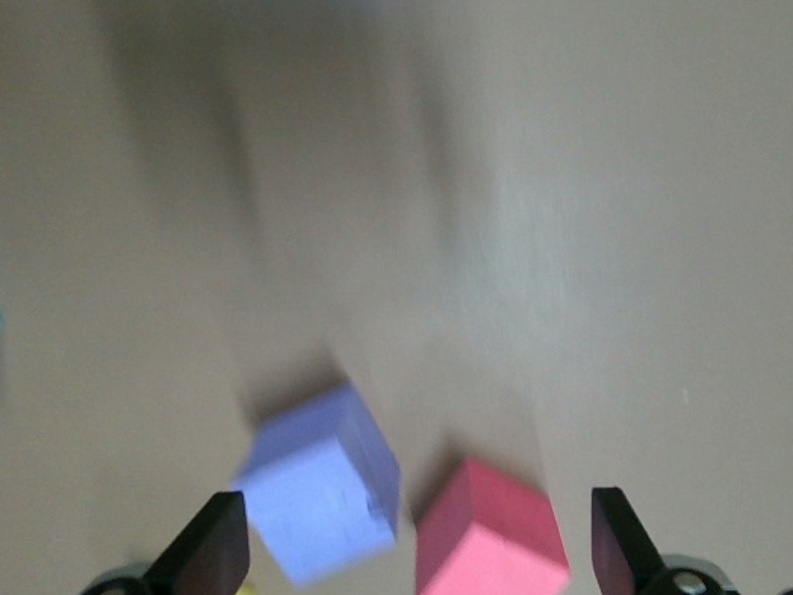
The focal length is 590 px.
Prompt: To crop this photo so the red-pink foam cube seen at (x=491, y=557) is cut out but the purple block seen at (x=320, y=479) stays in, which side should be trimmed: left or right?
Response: right

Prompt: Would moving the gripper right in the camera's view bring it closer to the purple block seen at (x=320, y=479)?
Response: no

